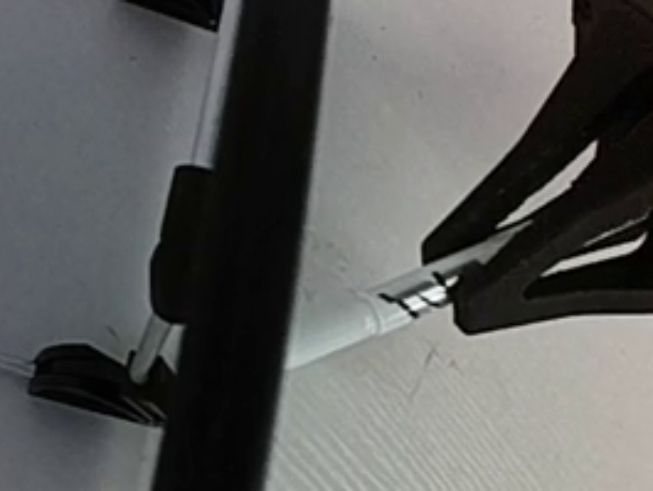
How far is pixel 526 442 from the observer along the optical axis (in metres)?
0.334

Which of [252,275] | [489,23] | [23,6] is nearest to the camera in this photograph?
[252,275]

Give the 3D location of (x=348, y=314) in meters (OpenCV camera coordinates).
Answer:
(0.005, 0.015, 0.180)

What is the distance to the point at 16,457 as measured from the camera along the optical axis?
23.7 centimetres

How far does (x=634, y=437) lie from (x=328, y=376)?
6.39 inches

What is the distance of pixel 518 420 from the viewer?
33.5 centimetres

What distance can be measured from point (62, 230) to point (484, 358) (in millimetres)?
174

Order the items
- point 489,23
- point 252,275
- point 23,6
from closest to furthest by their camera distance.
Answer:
point 252,275 → point 23,6 → point 489,23

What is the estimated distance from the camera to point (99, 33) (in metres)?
0.303

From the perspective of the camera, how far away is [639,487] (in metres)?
0.358

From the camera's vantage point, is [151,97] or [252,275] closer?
[252,275]

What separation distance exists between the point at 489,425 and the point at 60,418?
168 mm

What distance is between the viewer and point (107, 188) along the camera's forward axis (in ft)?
0.926

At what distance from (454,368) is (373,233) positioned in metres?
0.062

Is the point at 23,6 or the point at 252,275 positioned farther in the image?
the point at 23,6

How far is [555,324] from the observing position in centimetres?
36.2

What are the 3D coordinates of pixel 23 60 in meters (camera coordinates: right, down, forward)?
(-0.108, -0.067, 0.283)

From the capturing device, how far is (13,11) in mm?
288

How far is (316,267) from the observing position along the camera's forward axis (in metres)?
0.312

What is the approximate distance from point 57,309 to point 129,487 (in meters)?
0.062

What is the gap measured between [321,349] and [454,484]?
0.156 metres

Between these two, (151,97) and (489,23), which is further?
(489,23)

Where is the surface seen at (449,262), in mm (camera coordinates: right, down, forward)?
(28, 4, 187)
